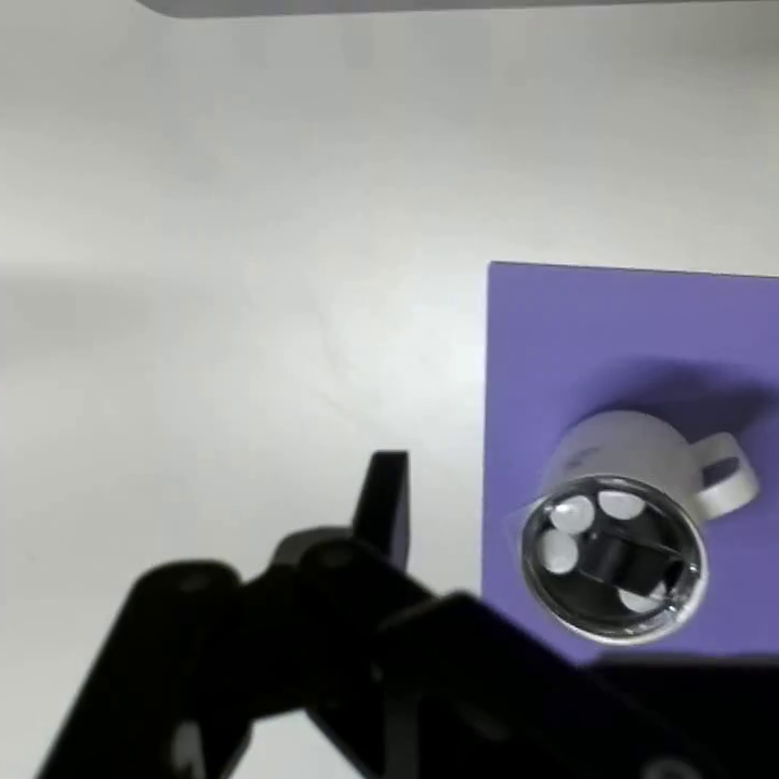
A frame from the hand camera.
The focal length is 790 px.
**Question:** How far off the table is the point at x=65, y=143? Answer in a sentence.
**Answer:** It's 0 millimetres up.

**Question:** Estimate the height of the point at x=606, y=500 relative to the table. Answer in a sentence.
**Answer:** It's 91 millimetres up.

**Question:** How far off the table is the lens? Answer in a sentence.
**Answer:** The camera is at 431 millimetres.

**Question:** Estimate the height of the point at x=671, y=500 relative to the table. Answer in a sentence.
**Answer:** Its height is 102 millimetres.

